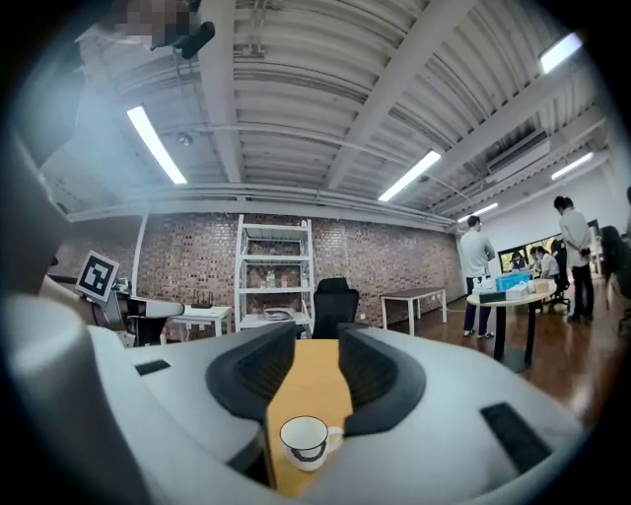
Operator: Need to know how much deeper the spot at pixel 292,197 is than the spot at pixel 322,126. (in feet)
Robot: From the camera, the spot at pixel 292,197 is more distant than the spot at pixel 322,126 by 2.9 ft.
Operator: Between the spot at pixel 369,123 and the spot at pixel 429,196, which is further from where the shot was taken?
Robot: Comparing the spot at pixel 369,123 and the spot at pixel 429,196, the more distant object is the spot at pixel 429,196.
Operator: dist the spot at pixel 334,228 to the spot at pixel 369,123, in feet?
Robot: Measured point to point, the spot at pixel 334,228 and the spot at pixel 369,123 are 6.2 ft apart.
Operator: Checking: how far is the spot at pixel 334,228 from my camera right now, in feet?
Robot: In this image, the depth of the spot at pixel 334,228 is roughly 9.5 ft.
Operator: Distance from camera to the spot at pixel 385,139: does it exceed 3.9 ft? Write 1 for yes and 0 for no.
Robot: 1
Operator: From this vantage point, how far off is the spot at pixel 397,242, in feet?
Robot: The spot at pixel 397,242 appears at a camera distance of 10.8 ft.
